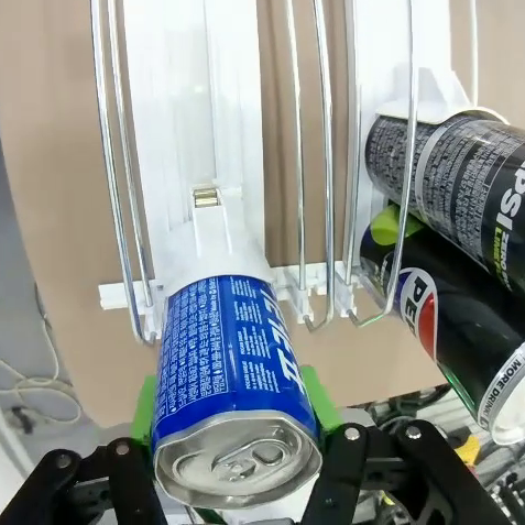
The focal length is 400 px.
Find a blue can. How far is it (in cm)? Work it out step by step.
Position in the image: (230, 348)
Edge pixels: (156, 400), (303, 381)
Size in the image = sqrt((303 - 156)^2 + (400 - 381)^2) = 148 px
Actual size ≈ 4.6 cm
Distance from the camera = focal length * actual size / size in the image = 400 * 4.6 / 148 = 12.4 cm
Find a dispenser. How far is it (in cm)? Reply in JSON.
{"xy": [193, 161], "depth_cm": 20.4}
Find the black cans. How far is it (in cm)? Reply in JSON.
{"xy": [474, 217], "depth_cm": 11.4}
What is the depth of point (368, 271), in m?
0.222
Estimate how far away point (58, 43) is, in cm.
17.5
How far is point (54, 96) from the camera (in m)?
0.188
